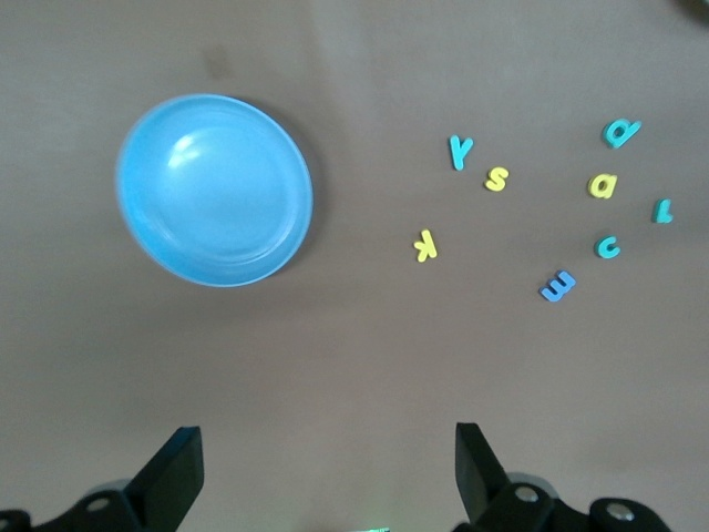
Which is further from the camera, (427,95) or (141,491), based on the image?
(427,95)

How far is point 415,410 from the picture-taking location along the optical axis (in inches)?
21.97

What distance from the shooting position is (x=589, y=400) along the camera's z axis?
0.56m

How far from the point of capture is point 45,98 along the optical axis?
42.9 cm

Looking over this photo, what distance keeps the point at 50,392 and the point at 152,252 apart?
0.861 feet

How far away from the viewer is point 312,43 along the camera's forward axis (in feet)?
1.36

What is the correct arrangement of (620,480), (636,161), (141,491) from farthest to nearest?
(620,480) → (636,161) → (141,491)

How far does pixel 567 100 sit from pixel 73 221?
0.54 m

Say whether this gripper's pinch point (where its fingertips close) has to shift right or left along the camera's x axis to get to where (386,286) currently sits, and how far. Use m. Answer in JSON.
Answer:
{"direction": "right", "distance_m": 0.043}

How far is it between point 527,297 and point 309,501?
0.42m

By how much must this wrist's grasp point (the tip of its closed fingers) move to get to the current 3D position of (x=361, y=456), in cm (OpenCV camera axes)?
(1.5, 19.0, 41.9)

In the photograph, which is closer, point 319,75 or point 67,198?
point 319,75

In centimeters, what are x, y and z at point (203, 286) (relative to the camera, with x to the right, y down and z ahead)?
(-18.0, 1.8, 49.8)

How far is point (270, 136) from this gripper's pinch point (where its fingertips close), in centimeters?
34.3

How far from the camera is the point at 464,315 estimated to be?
513 millimetres

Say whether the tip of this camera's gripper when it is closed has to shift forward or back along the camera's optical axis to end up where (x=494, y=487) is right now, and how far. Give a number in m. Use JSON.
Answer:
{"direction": "back", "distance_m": 0.051}

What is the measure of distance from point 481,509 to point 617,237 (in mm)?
459

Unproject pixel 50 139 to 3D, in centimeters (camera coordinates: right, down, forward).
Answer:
(-32.0, -13.7, 44.3)

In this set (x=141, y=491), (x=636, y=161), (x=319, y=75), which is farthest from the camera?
(x=636, y=161)

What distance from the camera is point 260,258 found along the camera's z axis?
477 millimetres

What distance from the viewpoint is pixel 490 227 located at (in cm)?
47.8

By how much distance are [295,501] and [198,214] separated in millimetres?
425

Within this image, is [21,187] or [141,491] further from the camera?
[21,187]

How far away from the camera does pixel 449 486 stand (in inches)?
23.72

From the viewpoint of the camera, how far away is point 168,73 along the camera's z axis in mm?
423

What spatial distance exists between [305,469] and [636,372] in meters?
0.45

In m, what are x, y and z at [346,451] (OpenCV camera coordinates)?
(-0.016, 0.245, 0.580)
